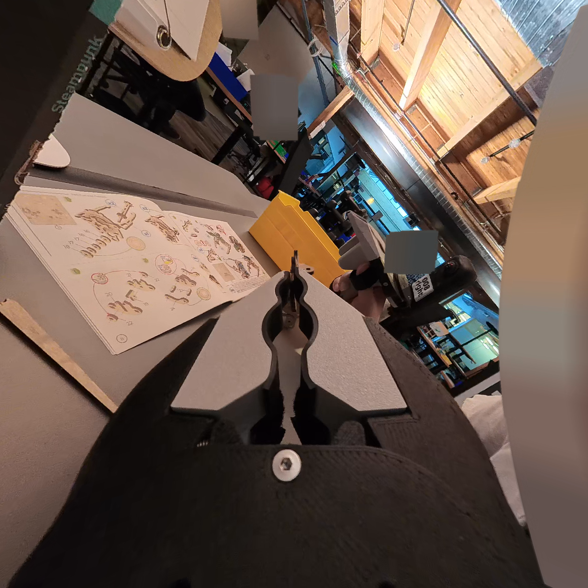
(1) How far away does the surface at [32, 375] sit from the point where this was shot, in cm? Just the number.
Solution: 12.0
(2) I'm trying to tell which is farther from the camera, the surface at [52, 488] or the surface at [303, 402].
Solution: surface at [303, 402]
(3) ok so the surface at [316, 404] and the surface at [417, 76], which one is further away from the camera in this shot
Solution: surface at [417, 76]
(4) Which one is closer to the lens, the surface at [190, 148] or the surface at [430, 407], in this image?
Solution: surface at [430, 407]
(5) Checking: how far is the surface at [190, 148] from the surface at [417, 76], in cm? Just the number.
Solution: 390.1
